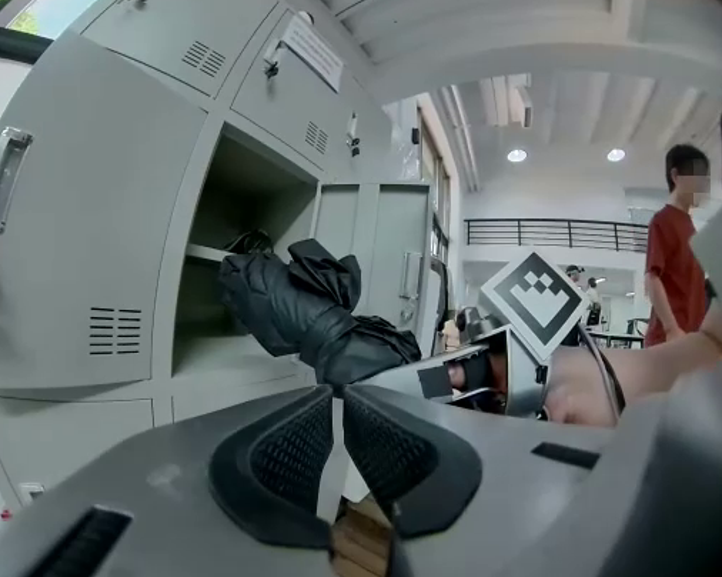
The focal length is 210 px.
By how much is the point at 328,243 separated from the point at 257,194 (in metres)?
0.353

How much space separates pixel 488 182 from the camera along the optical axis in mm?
6067

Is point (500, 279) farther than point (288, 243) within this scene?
No

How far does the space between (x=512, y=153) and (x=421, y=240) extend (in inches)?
273.28

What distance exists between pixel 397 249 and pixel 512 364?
13.16 inches

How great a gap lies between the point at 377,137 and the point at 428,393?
2.621ft

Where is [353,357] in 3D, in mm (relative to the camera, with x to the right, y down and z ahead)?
(-5, 54, 165)

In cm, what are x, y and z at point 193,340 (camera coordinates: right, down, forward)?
(-39.5, 13.0, 41.6)

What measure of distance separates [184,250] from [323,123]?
0.441 meters

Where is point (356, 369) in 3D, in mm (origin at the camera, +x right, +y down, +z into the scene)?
(-3, 62, 161)

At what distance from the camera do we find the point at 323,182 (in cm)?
45.6

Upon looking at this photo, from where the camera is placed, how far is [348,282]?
0.766 ft

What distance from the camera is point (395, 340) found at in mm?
187

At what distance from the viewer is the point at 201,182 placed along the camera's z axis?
0.245m

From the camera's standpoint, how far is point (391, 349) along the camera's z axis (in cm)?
17.2

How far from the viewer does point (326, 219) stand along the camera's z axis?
18.20 inches

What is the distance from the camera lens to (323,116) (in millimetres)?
441

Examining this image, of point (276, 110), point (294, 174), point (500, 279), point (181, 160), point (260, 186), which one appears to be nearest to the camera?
point (500, 279)

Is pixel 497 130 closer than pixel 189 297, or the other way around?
pixel 189 297

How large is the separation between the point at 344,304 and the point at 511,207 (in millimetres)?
7640

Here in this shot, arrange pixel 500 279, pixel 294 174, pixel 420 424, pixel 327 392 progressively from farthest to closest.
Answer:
pixel 294 174 > pixel 500 279 > pixel 327 392 > pixel 420 424

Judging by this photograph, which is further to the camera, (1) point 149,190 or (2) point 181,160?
(2) point 181,160

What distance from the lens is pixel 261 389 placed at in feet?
1.221
